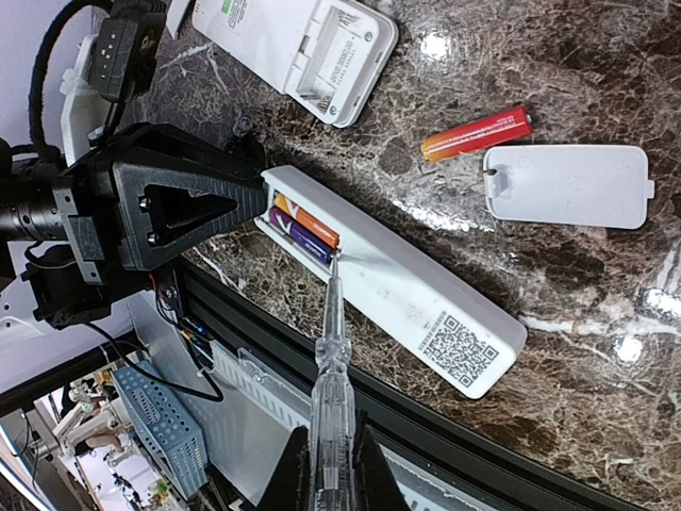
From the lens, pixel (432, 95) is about 0.130 meters away.
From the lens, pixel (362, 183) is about 0.169 meters away.
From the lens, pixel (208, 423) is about 0.502 meters away.
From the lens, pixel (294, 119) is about 0.183 meters away.
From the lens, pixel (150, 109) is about 0.297 meters away.
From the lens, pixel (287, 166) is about 0.187 meters away.
